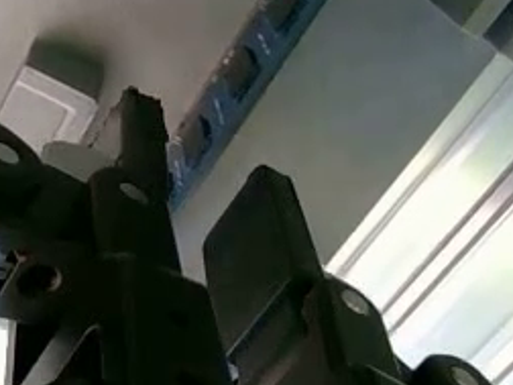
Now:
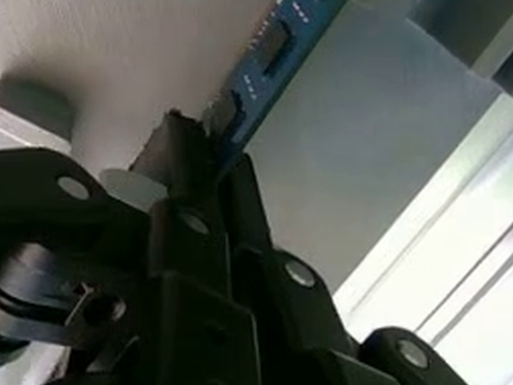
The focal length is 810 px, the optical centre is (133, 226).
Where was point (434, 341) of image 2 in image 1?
[433, 286]
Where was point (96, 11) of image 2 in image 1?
out of view
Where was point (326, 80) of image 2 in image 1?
[331, 41]
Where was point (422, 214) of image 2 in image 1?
[420, 167]
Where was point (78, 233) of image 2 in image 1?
moved
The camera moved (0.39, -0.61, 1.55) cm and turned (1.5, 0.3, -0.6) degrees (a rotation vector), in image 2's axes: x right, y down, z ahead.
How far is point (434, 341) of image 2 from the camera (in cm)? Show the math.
In image 1: (433, 286)
Lens distortion: small
With the camera's turn undone = (433, 286) rotated by (-1.5, -0.3, 0.6) degrees = (428, 310)
Shift in y = 310 - 341 = -31 px
Pixels from centre = 310 - 226 = 84 px
Depth = (focal length · move down - pixels from centre · move ahead) / shift = (810 · (-0.61) - 84 · 1.55) / (-31) = (-494.1 - 130.2) / (-31) = -624.3 / (-31) = 20.1 cm
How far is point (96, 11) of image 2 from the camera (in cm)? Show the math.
In image 1: out of view, so can't triangulate
Depth ≈ 15.1 cm
